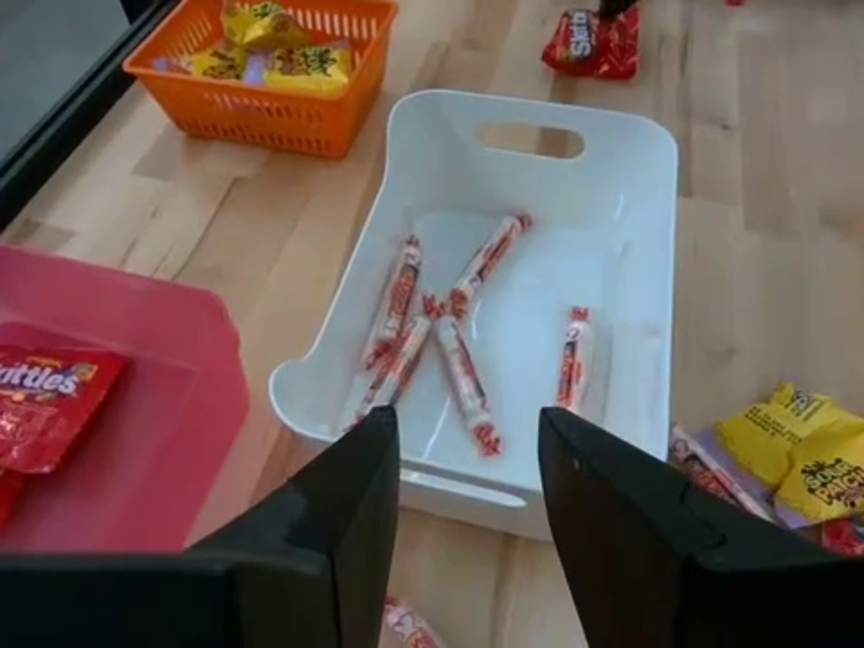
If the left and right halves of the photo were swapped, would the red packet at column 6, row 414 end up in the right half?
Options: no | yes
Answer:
yes
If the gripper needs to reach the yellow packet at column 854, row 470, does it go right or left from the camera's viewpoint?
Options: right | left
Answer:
right
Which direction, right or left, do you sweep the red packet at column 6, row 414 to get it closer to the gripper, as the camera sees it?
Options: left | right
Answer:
right
